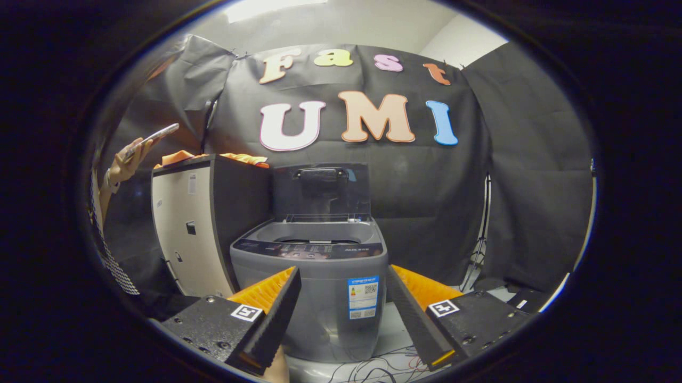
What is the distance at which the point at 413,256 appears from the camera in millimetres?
715

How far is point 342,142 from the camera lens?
0.617 meters

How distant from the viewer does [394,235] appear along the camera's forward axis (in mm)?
683

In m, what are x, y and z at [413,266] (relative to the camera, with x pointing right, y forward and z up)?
(0.328, 0.733, -0.376)

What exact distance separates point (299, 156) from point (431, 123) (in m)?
0.594

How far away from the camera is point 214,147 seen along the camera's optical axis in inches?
22.60

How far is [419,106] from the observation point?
64.6 centimetres

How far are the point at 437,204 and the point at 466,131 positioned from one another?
46.8cm

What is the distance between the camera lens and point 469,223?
72.0cm

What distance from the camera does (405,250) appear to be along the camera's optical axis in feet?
2.302

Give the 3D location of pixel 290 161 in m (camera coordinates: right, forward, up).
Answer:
(-0.202, 0.604, 0.153)

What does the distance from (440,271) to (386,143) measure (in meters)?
0.772

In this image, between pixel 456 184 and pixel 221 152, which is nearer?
pixel 221 152

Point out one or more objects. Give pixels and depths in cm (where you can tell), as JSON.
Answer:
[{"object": "thin stand", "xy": [482, 234], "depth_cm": 67.5}, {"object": "small grey top-loading washing machine", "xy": [311, 282]}, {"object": "phone", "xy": [165, 132]}]

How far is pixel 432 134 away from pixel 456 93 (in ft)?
1.420

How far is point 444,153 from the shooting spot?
672 mm
